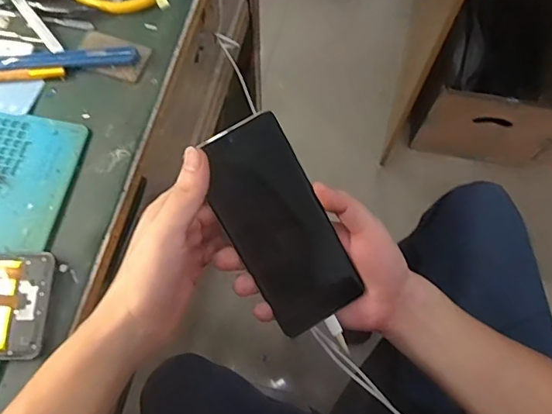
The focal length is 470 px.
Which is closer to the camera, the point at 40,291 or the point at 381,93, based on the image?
the point at 40,291

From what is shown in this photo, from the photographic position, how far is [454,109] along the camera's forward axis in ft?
3.525

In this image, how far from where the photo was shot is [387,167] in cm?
120.9

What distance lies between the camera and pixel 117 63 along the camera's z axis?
39.9 centimetres

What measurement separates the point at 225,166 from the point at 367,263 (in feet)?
0.439

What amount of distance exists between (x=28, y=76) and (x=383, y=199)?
936 mm

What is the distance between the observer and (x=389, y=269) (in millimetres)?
370

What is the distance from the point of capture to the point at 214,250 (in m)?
0.383

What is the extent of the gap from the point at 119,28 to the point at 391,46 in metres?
1.017

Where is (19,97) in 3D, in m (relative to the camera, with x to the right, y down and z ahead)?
(-0.208, -0.089, 0.387)

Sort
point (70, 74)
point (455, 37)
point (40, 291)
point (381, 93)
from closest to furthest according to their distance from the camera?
point (40, 291), point (70, 74), point (455, 37), point (381, 93)

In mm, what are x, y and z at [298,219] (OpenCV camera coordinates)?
(17, 10, 356)

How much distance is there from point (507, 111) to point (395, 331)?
827 millimetres

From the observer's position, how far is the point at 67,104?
0.388m

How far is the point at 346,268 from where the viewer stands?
0.371 meters

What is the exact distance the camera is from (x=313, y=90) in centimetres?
122.8

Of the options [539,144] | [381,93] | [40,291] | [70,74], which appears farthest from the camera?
[381,93]

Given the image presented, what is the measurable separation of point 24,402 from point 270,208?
0.648 ft

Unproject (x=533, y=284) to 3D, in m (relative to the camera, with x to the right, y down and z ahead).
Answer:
(0.333, 0.100, 0.605)

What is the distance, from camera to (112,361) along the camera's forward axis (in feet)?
0.935

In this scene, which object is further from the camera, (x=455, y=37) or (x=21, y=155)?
(x=455, y=37)

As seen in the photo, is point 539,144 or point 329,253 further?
point 539,144

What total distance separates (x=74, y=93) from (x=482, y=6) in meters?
1.051
